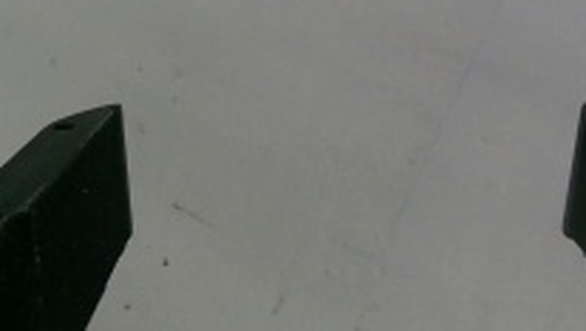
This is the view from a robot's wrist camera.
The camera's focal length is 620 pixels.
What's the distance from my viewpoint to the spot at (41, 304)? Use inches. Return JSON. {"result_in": 2.9}
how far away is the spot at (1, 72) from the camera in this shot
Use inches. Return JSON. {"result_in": 7.8}
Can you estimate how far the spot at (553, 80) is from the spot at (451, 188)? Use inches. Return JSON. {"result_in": 1.7}
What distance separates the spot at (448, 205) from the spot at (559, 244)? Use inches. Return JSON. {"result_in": 1.3}
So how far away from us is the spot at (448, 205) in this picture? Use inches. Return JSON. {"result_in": 7.3}
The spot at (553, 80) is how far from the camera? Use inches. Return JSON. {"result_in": 6.9}
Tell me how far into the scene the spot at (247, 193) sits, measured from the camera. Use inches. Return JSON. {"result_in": 7.7}
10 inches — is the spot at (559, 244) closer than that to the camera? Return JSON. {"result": true}
